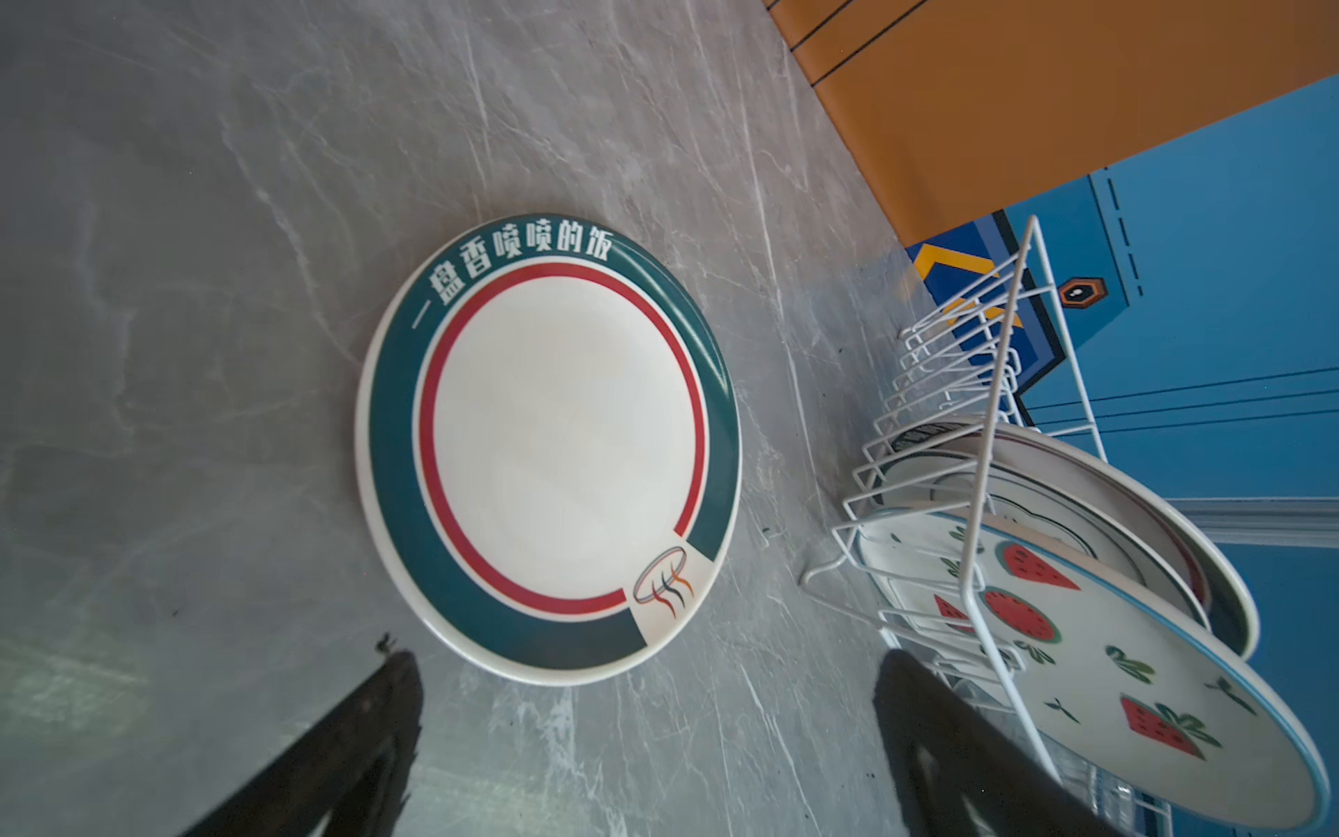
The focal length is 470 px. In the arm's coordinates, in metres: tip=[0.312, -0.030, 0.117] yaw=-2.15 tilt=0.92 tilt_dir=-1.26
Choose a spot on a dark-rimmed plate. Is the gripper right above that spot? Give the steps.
Dark-rimmed plate: at (548, 448)
Going straight down, the gripper lands at: (478, 609)
Error right in the picture ≈ 0.029 m
Error up in the picture ≈ 0.056 m
Picture right, in the arm's axes = (cos(yaw), sin(yaw)) = (cos(-2.15), sin(-2.15)) = (-0.547, -0.837)
Picture up, in the arm's axes = (-sin(yaw), cos(yaw)) = (0.837, -0.547)
Move = error right × picture right + error up × picture up = 0.029 × (-0.547, -0.837) + 0.056 × (0.837, -0.547) = (0.031, -0.055) m
Goal = tip + move = (0.312, -0.030) + (0.031, -0.055) = (0.343, -0.085) m
Length of the move = √(0.031² + (-0.055)²) = 0.063 m
Lined up (within 0.02 m)? 0.063 ≥ 0.02, so no
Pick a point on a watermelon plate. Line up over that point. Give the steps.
Watermelon plate: at (1132, 675)
Going straight down, the gripper lands at: (478, 609)
Error right in the picture ≈ 0.287 m
Error up in the picture ≈ -0.046 m
Picture right, in the arm's axes = (cos(yaw), sin(yaw)) = (cos(-2.15), sin(-2.15)) = (-0.547, -0.837)
Picture up, in the arm's axes = (-sin(yaw), cos(yaw)) = (0.837, -0.547)
Move = error right × picture right + error up × picture up = 0.287 × (-0.547, -0.837) + (-0.046) × (0.837, -0.547) = (-0.195, -0.215) m
Goal = tip + move = (0.312, -0.030) + (-0.195, -0.215) = (0.117, -0.245) m
Length of the move = √((-0.195)² + (-0.215)²) = 0.290 m
Lined up before the move (within 0.02 m)? 0.290 ≥ 0.02, so no
